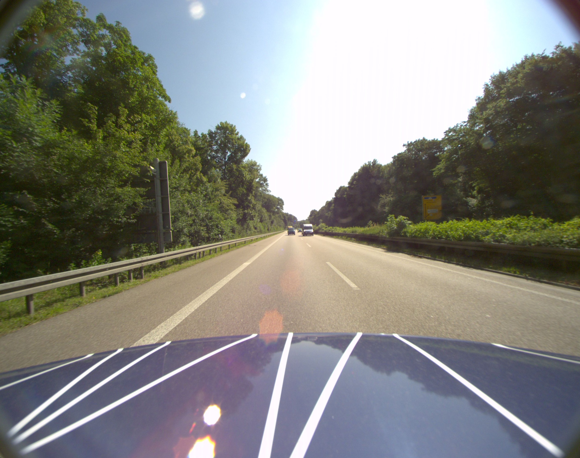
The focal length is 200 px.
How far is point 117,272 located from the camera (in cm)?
597

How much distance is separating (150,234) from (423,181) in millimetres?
52666

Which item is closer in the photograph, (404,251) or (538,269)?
(538,269)

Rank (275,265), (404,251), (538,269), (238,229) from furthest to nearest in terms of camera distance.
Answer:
(238,229)
(404,251)
(275,265)
(538,269)

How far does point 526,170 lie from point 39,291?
3762 cm

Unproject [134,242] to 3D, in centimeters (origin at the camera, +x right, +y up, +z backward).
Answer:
(-683, -50, -887)

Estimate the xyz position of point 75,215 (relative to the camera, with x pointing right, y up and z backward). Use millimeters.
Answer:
(-6726, 505, -6346)

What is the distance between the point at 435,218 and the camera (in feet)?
109

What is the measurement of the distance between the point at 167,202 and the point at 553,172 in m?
30.8

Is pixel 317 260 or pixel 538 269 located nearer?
pixel 538 269

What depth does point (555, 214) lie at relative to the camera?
732 inches

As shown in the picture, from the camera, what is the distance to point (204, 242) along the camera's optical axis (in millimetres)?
16615

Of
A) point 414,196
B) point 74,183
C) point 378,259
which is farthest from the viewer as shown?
point 414,196

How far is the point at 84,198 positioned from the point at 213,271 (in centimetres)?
479

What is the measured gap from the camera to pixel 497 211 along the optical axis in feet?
79.7

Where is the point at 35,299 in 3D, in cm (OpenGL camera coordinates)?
(-502, -134, -400)

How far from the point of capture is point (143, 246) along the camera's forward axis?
28.9 feet

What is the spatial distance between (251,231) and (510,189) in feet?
122

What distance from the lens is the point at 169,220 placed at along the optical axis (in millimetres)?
8851

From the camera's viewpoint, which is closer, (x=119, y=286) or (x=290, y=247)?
(x=119, y=286)

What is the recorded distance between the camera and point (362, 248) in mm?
15253

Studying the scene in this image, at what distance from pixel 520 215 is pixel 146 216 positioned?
3360 centimetres

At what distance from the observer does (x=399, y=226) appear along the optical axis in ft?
42.4
